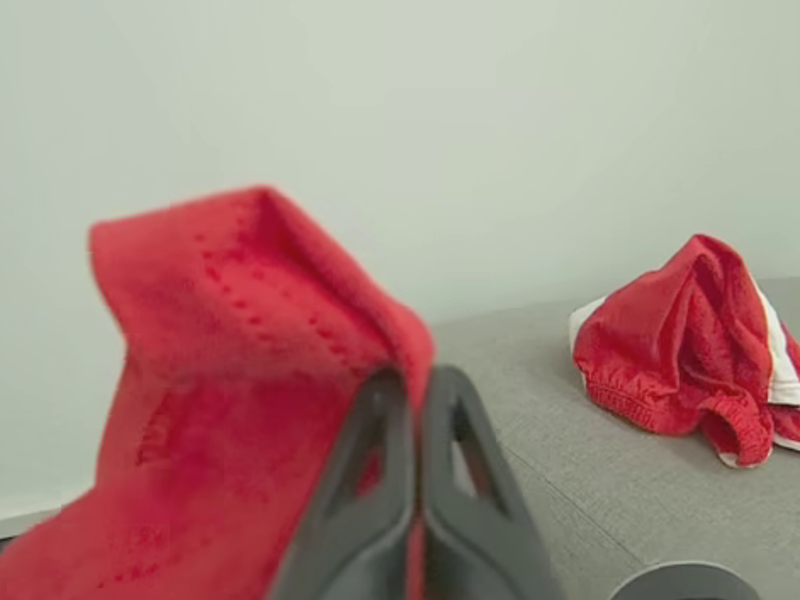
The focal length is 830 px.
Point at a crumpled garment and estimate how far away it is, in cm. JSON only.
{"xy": [692, 357], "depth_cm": 56.5}
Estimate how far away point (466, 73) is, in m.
0.733
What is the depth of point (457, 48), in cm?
70.9
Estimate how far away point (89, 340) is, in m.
0.668
